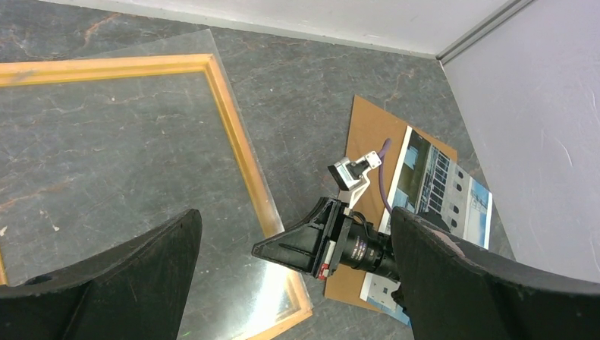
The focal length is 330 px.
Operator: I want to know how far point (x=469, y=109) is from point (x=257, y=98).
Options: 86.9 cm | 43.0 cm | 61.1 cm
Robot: 61.1 cm
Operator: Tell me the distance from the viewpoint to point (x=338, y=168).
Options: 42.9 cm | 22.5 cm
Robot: 42.9 cm
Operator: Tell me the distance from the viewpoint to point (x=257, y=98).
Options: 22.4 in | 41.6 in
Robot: 22.4 in
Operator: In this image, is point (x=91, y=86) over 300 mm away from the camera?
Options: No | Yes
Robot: Yes
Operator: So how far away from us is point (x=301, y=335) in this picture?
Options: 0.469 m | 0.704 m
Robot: 0.469 m
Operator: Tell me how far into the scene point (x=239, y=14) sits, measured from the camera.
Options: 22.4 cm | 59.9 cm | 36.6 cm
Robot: 59.9 cm
